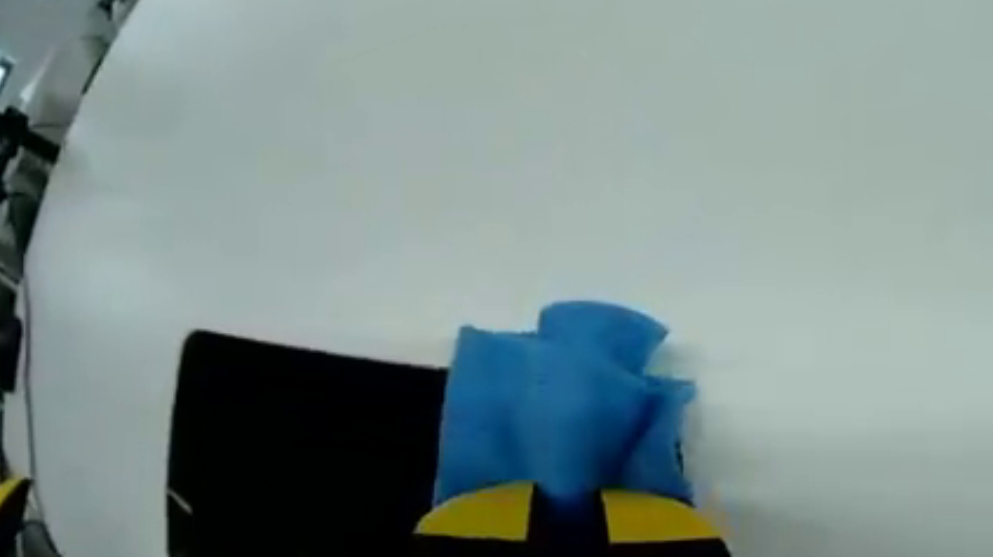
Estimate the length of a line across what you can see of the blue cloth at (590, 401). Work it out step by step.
Real span ≈ 6.5 cm
Endpoints: (444, 401), (688, 401)
Span in the image = 688 − 444 = 244 px
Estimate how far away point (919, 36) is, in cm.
14.3
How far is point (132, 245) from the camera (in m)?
0.254
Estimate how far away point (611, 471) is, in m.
0.107
